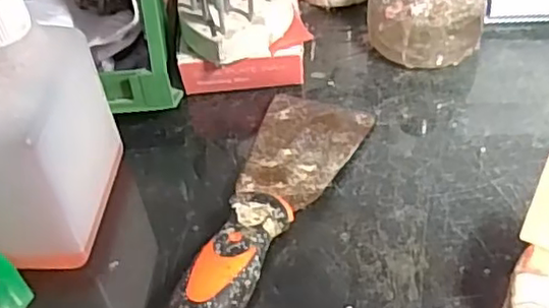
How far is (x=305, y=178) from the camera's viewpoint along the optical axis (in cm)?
37.3

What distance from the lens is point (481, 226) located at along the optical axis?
350mm

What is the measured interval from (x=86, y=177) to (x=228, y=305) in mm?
103

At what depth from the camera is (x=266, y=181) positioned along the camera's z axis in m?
0.37

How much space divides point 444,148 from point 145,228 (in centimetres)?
19.8

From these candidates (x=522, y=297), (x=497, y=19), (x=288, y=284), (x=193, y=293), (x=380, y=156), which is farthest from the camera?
(x=497, y=19)

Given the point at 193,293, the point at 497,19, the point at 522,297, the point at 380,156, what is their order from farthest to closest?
the point at 497,19, the point at 380,156, the point at 193,293, the point at 522,297

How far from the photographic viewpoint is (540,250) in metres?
0.28

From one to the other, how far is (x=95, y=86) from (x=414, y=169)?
0.597 feet

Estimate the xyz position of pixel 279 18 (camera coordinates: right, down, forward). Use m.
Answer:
(0.003, -0.085, 0.425)

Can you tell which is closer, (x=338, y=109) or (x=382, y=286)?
(x=382, y=286)

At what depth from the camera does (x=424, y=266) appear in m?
0.34

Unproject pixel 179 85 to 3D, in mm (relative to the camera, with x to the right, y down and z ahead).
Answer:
(-61, -44, 437)

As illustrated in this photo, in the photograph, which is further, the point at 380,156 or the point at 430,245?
the point at 380,156

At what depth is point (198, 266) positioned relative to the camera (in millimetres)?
316

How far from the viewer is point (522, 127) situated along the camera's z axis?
15.73 inches

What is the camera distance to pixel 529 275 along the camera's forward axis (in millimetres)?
281

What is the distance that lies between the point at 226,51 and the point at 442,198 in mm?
153

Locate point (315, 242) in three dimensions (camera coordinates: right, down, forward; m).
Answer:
(0.022, 0.047, 0.354)

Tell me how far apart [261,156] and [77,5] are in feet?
0.52

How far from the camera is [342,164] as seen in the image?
1.249 ft

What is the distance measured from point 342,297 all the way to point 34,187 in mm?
154
